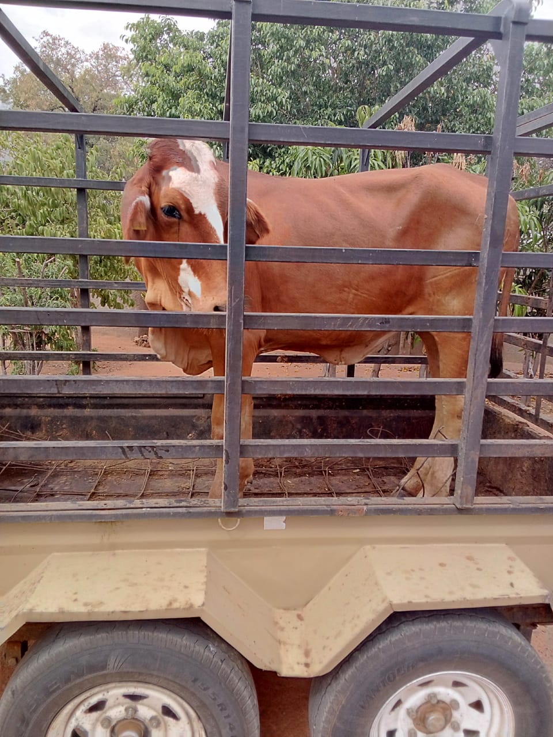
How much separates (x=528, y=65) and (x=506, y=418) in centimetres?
1038

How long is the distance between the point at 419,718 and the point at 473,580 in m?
0.57

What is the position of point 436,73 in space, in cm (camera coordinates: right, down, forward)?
(73, -135, 254)

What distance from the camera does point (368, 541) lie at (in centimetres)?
214

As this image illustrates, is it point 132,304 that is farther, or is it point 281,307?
point 132,304

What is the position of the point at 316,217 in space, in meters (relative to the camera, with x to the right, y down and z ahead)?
(0.26, -0.97, 3.57)

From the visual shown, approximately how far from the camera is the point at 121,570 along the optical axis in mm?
1979

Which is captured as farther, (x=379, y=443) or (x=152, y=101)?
(x=152, y=101)

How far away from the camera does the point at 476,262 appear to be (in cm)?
205

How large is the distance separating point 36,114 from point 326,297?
211 cm

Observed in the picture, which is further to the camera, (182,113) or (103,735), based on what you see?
(182,113)

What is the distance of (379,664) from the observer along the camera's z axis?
1977 mm

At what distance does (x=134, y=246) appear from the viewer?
6.27 ft

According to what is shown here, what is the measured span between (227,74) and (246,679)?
9.95ft

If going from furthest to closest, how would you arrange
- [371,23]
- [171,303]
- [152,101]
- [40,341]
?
[152,101], [40,341], [171,303], [371,23]

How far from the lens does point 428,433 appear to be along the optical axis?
164 inches

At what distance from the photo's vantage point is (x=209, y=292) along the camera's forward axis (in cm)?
288

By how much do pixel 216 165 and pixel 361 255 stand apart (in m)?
1.57

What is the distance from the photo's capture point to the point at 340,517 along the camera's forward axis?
6.89 ft

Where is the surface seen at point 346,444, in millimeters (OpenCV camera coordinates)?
(264, 286, 2096)

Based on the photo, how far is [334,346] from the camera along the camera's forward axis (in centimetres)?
382

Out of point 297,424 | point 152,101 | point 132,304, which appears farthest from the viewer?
point 152,101

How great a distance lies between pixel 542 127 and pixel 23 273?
5470mm
